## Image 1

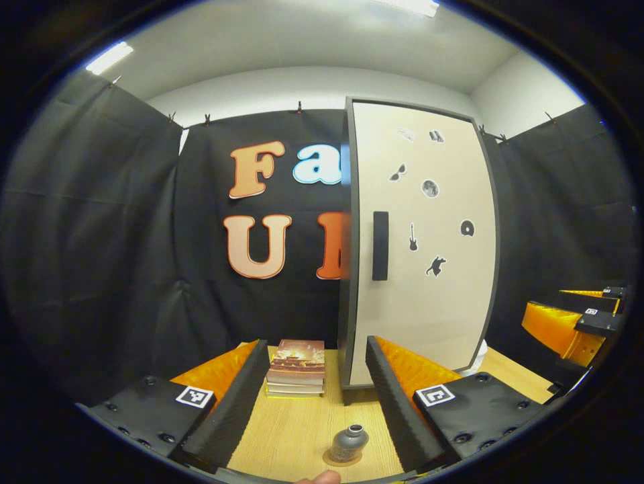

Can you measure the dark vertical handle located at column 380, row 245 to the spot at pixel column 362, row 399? About 0.539 m, straight-line.
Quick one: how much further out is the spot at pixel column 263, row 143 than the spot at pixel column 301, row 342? Just about 0.253 m.
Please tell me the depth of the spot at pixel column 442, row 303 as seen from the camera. The camera is 0.424 m from the spot at pixel column 442, row 303.
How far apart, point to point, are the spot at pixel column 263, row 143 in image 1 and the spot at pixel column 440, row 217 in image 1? approx 0.945 m
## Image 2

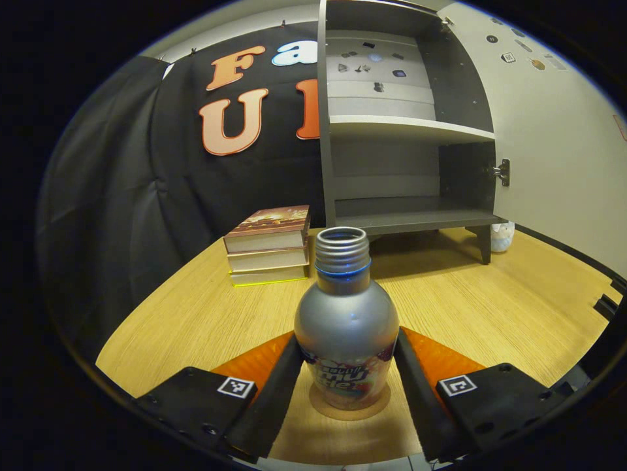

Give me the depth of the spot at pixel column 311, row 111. 0.658 m or so.
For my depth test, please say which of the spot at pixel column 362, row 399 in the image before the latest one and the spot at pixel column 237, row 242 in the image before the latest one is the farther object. I'd go with the spot at pixel column 237, row 242 in the image before the latest one.
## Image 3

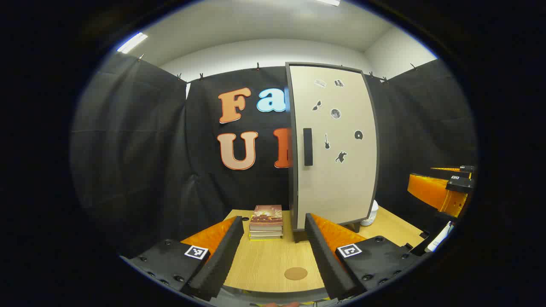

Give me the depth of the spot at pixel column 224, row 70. Close to 1.054 m.
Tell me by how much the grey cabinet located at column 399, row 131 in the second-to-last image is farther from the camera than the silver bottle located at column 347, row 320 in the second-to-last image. By about 0.225 m.
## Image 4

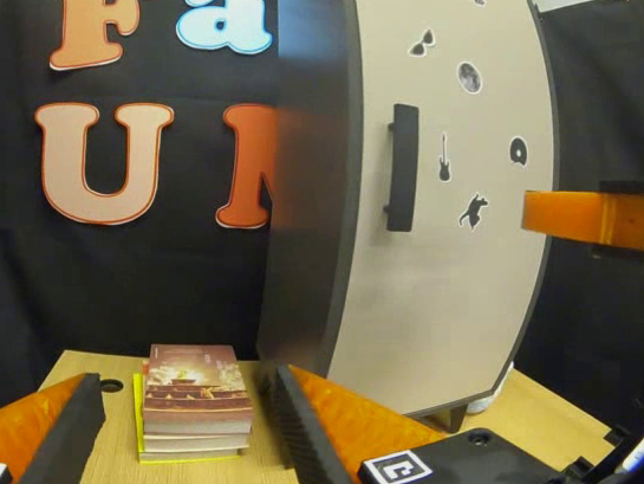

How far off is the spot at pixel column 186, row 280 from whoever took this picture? The spot at pixel column 186, row 280 sits about 0.858 m away.
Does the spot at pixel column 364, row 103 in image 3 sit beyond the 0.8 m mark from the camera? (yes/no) no
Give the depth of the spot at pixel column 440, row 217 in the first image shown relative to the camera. The camera is 0.428 m from the spot at pixel column 440, row 217 in the first image shown.
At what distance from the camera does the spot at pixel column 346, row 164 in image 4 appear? Roughly 0.410 m from the viewpoint.
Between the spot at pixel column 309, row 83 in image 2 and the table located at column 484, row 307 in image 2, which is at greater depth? It's the spot at pixel column 309, row 83 in image 2.
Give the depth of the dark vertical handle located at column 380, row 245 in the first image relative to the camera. 0.427 m or so.
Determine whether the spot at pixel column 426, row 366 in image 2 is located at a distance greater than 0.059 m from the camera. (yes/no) yes
